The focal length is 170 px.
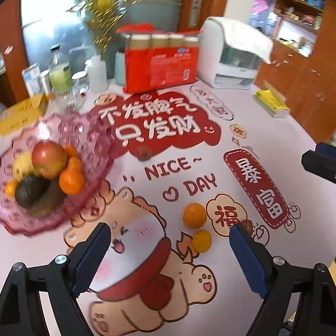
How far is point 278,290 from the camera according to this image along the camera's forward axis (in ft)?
0.152

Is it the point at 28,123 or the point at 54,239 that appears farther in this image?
the point at 28,123

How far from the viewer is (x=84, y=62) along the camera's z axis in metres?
0.495

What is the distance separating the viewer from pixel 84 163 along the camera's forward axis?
0.306 metres

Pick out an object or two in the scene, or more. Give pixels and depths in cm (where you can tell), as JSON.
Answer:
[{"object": "pink glass bowl", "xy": [17, 222]}, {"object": "apple", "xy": [49, 162], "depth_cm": 22.4}]

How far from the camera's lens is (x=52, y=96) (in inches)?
18.10

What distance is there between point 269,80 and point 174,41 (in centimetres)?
189.6

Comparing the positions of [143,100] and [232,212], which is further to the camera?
[143,100]

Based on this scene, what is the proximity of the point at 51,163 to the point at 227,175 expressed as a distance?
0.335 metres

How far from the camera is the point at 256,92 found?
590 millimetres

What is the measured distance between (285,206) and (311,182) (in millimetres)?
182

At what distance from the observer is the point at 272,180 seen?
0.356m

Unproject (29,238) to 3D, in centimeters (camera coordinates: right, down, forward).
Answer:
(-25.2, 12.1, 21.1)

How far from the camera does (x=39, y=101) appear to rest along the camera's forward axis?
388 millimetres

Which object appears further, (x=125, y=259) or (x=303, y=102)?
(x=303, y=102)

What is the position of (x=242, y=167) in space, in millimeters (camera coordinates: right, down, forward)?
(172, -3, 366)

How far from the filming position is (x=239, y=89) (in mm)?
648

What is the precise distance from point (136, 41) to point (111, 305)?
587 mm
